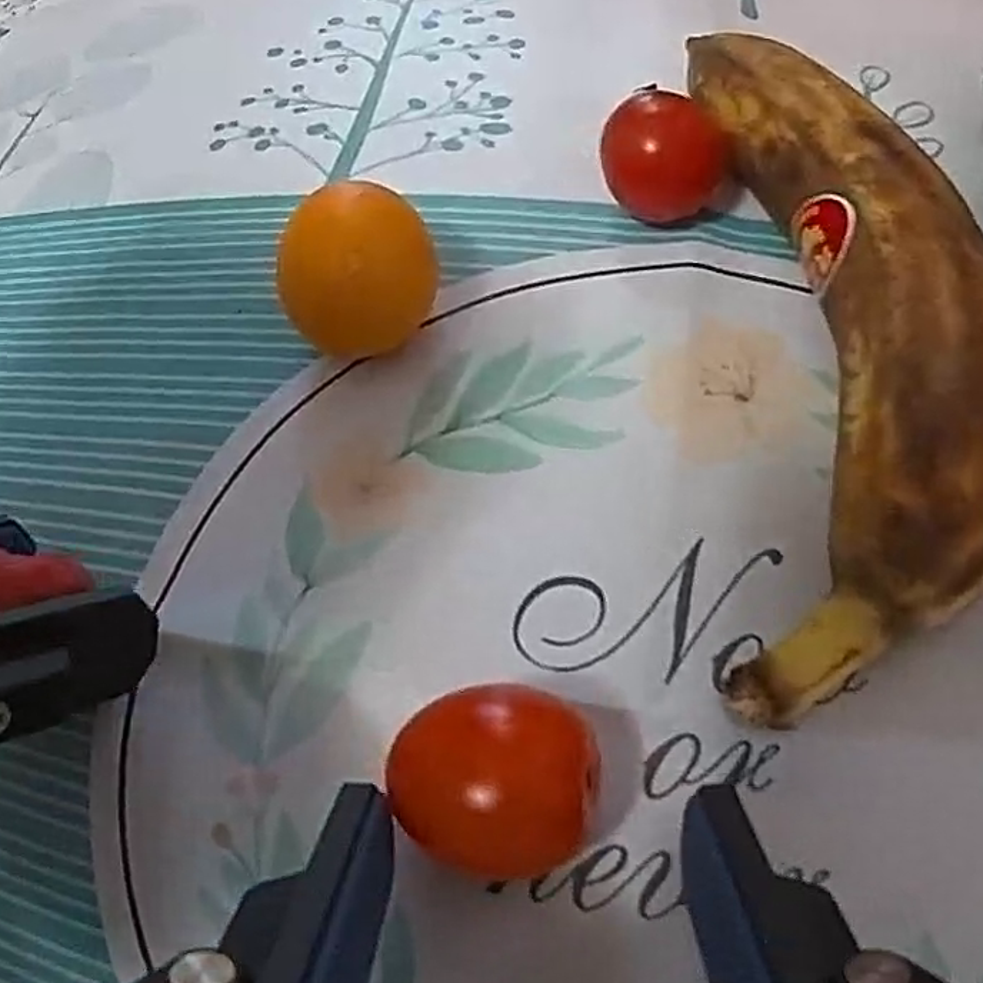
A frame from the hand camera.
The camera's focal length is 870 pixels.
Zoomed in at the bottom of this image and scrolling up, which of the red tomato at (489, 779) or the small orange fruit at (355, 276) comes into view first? the red tomato
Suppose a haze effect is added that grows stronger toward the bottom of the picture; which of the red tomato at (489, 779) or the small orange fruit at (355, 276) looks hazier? the red tomato
